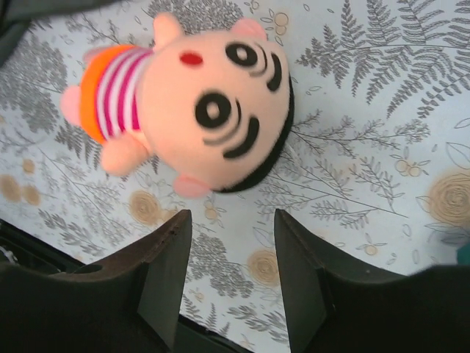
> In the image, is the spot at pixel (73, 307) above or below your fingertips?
below
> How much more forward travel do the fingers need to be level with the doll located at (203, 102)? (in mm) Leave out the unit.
60
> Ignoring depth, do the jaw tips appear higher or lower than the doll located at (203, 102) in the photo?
lower
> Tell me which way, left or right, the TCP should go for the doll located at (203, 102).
left
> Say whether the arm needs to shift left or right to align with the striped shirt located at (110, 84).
left
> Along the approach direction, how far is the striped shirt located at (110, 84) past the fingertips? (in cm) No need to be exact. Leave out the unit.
10
